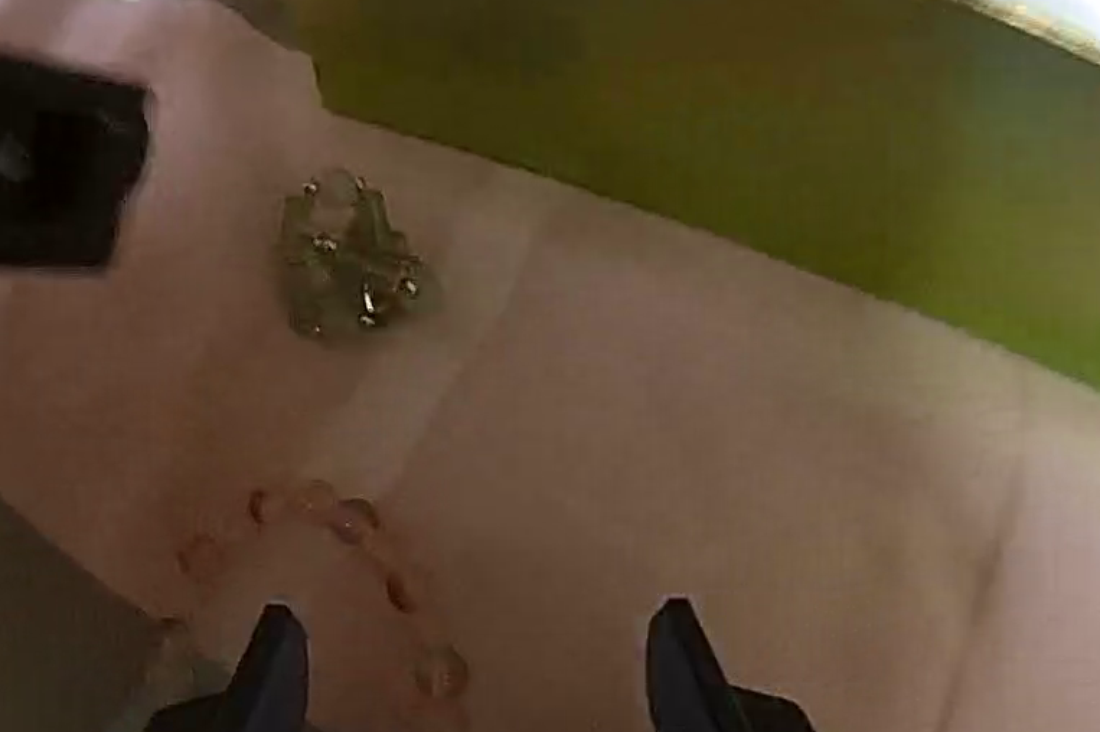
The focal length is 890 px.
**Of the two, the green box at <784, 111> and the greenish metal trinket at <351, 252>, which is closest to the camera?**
green box

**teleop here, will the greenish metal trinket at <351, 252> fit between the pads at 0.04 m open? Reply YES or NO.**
YES

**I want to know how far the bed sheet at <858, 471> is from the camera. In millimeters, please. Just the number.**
145

